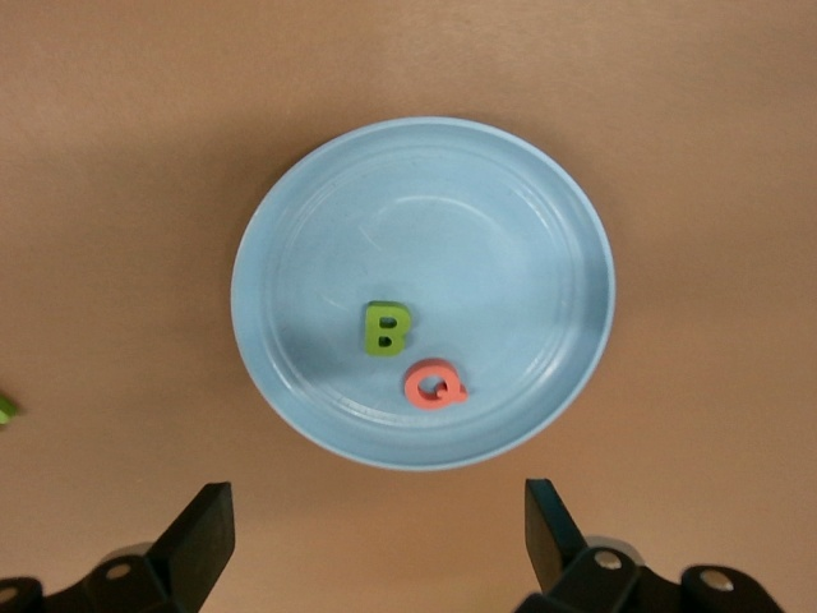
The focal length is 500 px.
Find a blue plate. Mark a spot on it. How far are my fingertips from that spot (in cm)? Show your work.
Where the fingertips would meet: pixel (378, 488), depth ≈ 16.4 cm
Blue plate: pixel (511, 230), depth ≈ 26.0 cm
Ahead = object depth - fingertip depth = 26.0 - 16.4 = 9.6 cm
Right of the fingertips ≈ 6.3 cm
Down from the fingertips ≈ -10.1 cm
Distance = √(ahead² + right² + down²) = √(9.6² + 6.3² + (-10.1)²) = 15.3 cm
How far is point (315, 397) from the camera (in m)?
0.286
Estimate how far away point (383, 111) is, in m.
0.242
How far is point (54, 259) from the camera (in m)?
0.268
